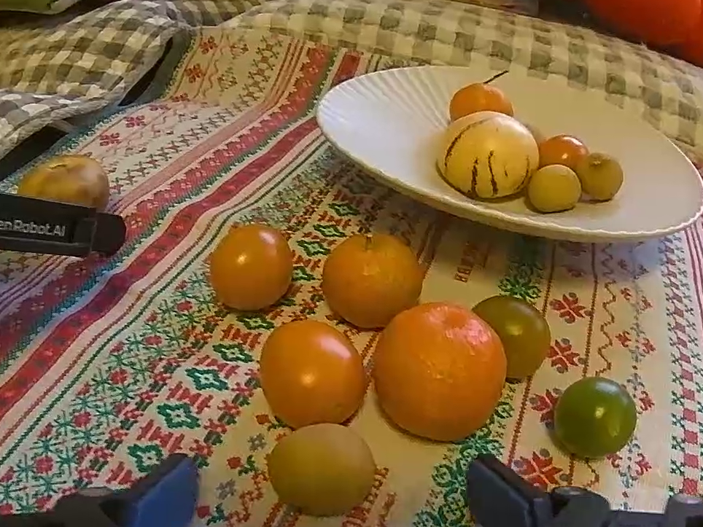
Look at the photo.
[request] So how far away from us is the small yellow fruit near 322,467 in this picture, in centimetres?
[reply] Its depth is about 14.3 centimetres.
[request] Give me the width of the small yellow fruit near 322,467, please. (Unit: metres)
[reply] 0.029 metres
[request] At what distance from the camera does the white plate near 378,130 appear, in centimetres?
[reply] About 28.6 centimetres.
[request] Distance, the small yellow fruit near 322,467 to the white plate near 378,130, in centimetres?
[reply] approx 21.1 centimetres
